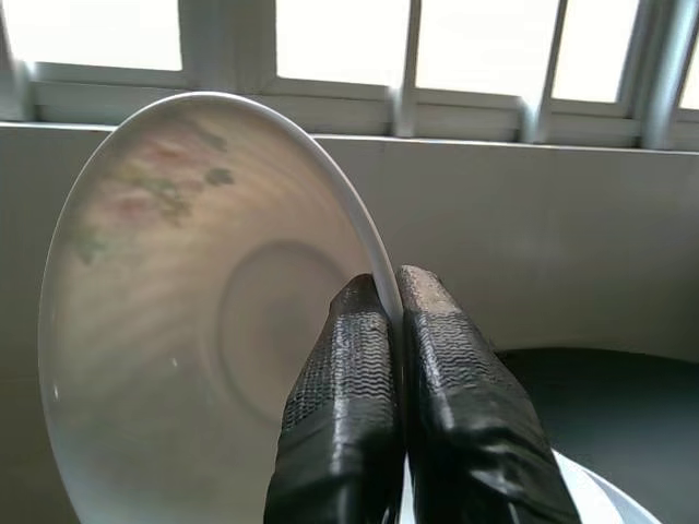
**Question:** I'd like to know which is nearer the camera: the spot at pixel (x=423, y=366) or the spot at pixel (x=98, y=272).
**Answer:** the spot at pixel (x=423, y=366)

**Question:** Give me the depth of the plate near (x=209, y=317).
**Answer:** 0.170m

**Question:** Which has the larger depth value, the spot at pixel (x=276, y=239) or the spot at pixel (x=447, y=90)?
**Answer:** the spot at pixel (x=447, y=90)

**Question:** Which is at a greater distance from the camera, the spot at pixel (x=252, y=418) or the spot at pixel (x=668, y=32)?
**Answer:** the spot at pixel (x=668, y=32)

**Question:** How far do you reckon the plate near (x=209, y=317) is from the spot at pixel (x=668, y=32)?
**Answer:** 0.695m

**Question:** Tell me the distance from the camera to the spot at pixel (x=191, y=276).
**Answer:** 0.166m

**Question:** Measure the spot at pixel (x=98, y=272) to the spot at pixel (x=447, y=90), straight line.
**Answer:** 0.484m

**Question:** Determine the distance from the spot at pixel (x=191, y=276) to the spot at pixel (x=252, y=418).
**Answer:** 0.058m

